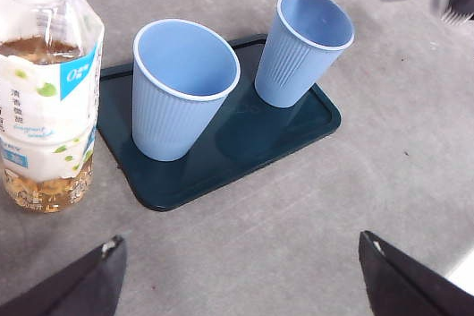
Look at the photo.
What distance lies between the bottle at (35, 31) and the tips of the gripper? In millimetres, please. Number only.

147

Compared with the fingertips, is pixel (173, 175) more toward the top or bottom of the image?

top

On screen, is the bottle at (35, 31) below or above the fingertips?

above

